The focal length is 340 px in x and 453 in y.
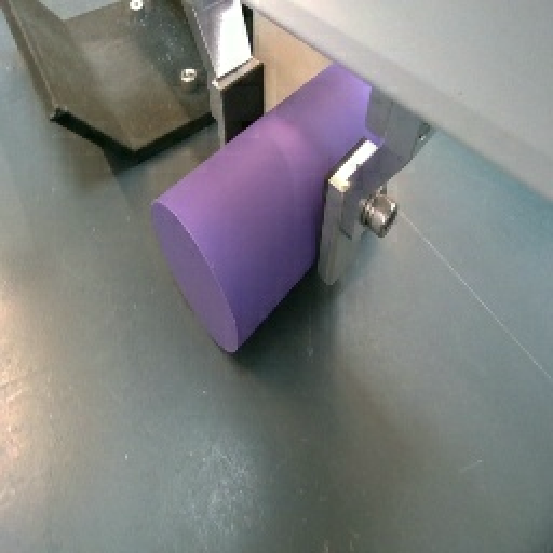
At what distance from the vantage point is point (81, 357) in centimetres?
13.4

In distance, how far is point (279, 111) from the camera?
5.50 inches

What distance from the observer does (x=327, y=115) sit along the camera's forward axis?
137mm

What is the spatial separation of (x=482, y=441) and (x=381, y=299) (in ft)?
0.182

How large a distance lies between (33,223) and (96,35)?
11.5 centimetres

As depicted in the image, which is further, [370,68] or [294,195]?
[294,195]

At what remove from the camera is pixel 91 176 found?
176 millimetres

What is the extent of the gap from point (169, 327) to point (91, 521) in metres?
0.057

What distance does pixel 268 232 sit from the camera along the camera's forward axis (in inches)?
4.74

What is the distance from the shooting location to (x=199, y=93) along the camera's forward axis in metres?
0.198

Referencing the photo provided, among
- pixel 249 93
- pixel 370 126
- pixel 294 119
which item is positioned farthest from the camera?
pixel 249 93

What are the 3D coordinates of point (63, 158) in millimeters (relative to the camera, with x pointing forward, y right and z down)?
(181, -112, -48)

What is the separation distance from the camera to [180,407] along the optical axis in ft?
0.417

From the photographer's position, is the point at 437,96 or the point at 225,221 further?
the point at 225,221

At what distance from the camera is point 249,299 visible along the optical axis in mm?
120

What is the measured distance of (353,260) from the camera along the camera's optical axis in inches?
6.26

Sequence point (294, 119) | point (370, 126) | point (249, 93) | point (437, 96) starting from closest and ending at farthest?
point (437, 96), point (370, 126), point (294, 119), point (249, 93)

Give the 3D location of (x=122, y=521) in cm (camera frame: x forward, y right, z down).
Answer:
(11.1, -4.9, 6.1)

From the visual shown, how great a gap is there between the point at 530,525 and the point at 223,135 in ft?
0.542

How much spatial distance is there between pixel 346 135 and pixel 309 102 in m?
0.018

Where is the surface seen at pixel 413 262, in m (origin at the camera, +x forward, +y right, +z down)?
(0.160, 0.068, -0.005)

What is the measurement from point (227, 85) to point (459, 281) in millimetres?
125
